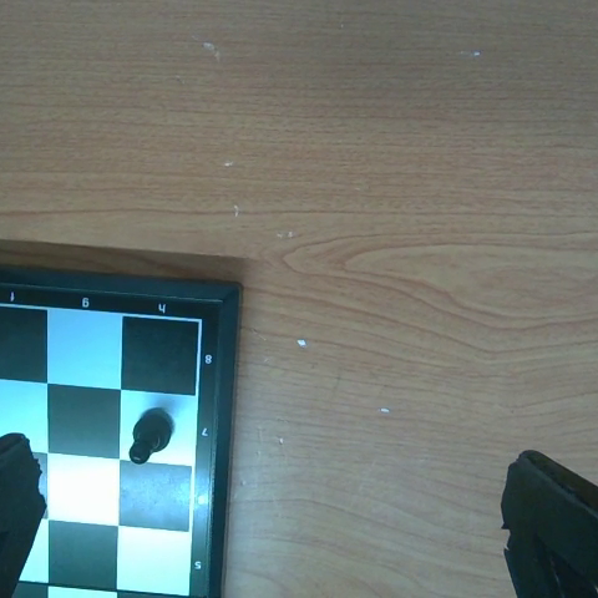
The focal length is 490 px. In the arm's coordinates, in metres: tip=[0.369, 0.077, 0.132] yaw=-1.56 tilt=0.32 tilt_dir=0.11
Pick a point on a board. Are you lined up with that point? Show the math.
Board: at (57, 358)
Where the gripper would land: (286, 340)
Error right in the image ≈ -0.095 m
Error up in the image ≈ -0.006 m
Image right, in the arm's axes = (cos(yaw), sin(yaw)) = (cos(-1.56), sin(-1.56)) = (0.011, -1.000)
Image up, in the arm's axes = (-sin(yaw), cos(yaw)) = (1.000, 0.011)
Move = error right × image right + error up × image up = -0.095 × (0.011, -1.000) + (-0.006) × (1.000, 0.011) = (-0.007, 0.095) m
New position = tip + move = (0.369, 0.077) + (-0.007, 0.095) = (0.362, 0.172) m
Length of the move = √((-0.007)² + 0.095²) = 0.095 m
Lined up (within 0.02 m)? 0.095 ≥ 0.02, so no
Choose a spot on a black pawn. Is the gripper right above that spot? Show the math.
Black pawn: at (153, 426)
Where the gripper would land: (286, 340)
Error right in the image ≈ -0.054 m
Error up in the image ≈ -0.033 m
Image right, in the arm's axes = (cos(yaw), sin(yaw)) = (cos(-1.56), sin(-1.56)) = (0.011, -1.000)
Image up, in the arm's axes = (-sin(yaw), cos(yaw)) = (1.000, 0.011)
Move = error right × image right + error up × image up = -0.054 × (0.011, -1.000) + (-0.033) × (1.000, 0.011) = (-0.034, 0.054) m
New position = tip + move = (0.369, 0.077) + (-0.034, 0.054) = (0.335, 0.131) m
Length of the move = √((-0.034)² + 0.054²) = 0.064 m
Lined up (within 0.02 m)? 0.064 ≥ 0.02, so no
